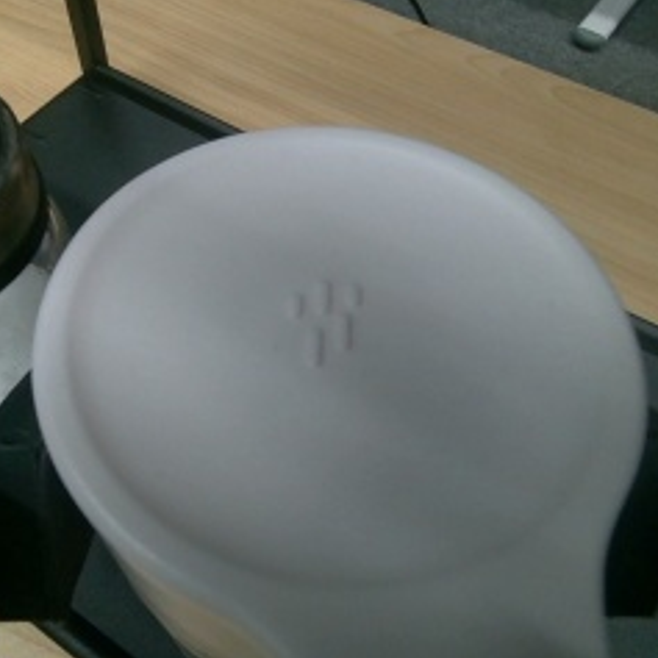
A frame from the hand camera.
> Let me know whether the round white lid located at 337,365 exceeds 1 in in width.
yep
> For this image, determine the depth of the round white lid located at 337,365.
5.5 cm
